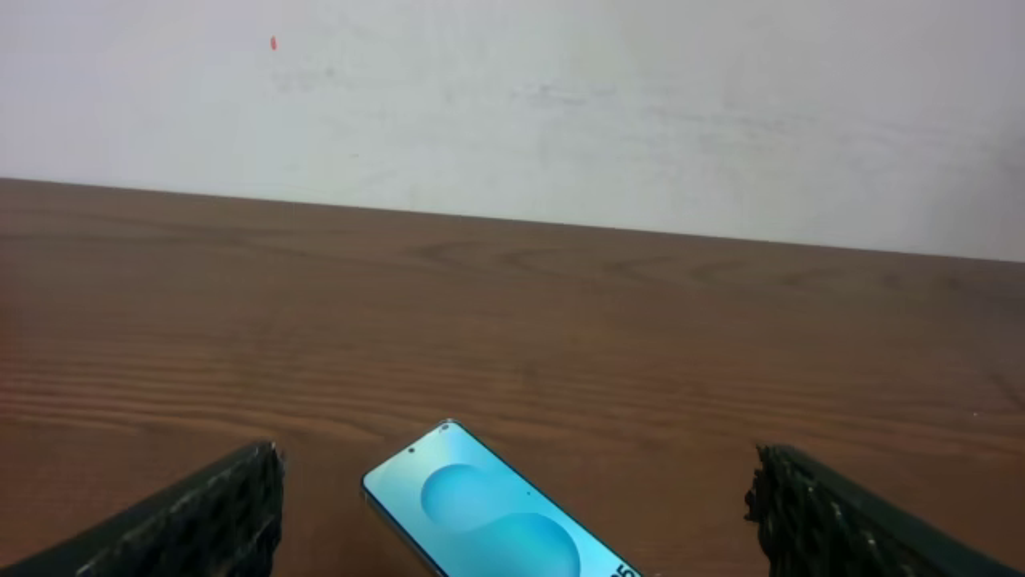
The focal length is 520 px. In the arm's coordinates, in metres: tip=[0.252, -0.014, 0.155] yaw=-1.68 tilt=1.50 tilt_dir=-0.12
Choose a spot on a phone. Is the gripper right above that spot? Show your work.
Phone: at (482, 526)
Where the gripper would land: below the image
Offset right in the image ≈ 0.003 m
Offset up in the image ≈ 0.101 m
Image right, in the arm's axes = (cos(yaw), sin(yaw)) = (cos(-1.68), sin(-1.68)) = (-0.109, -0.994)
Image up, in the arm's axes = (-sin(yaw), cos(yaw)) = (0.994, -0.109)
Move = offset right * image right + offset up * image up = 0.003 * (-0.109, -0.994) + 0.101 * (0.994, -0.109) = (0.100, -0.014) m
Target = tip + move = (0.252, -0.014) + (0.100, -0.014) = (0.352, -0.028) m
Distance to move = sqrt(0.100^2 + (-0.014)^2) = 0.101 m
Lined up (within 0.02 m)? 0.101 >= 0.02, so no
